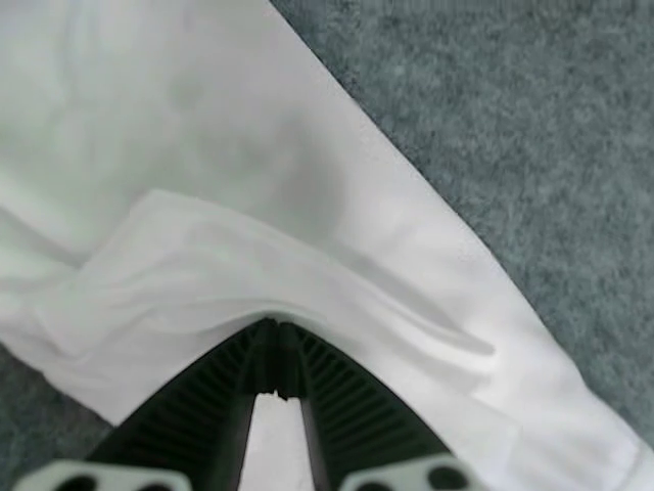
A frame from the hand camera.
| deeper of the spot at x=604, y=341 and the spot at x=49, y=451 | the spot at x=604, y=341 |
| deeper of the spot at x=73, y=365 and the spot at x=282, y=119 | the spot at x=282, y=119 |
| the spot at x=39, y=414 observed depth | 14.0 cm |
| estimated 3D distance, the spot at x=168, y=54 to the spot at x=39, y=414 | 11.7 cm |
